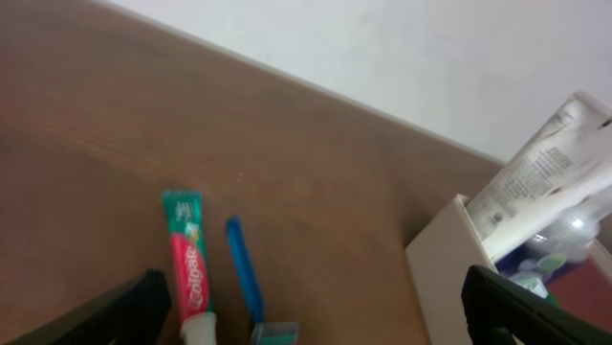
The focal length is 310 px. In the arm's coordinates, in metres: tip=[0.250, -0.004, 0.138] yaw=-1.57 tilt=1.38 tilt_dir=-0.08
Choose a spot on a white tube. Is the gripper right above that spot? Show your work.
White tube: at (557, 172)
Where the gripper would land: below the picture
Error right in the picture ≈ 0.187 m
Error up in the picture ≈ 0.125 m
Picture right, in the arm's axes = (cos(yaw), sin(yaw)) = (cos(-1.57), sin(-1.57)) = (0.001, -1.000)
Picture up, in the arm's axes = (-sin(yaw), cos(yaw)) = (1.000, 0.001)
Move = error right × picture right + error up × picture up = 0.187 × (0.001, -1.000) + 0.125 × (1.000, 0.001) = (0.125, -0.187) m
New position = tip + move = (0.250, -0.004) + (0.125, -0.187) = (0.375, -0.191) m
Length of the move = √(0.125² + (-0.187)²) = 0.225 m
Lined up (within 0.02 m)? 0.225 ≥ 0.02, so no
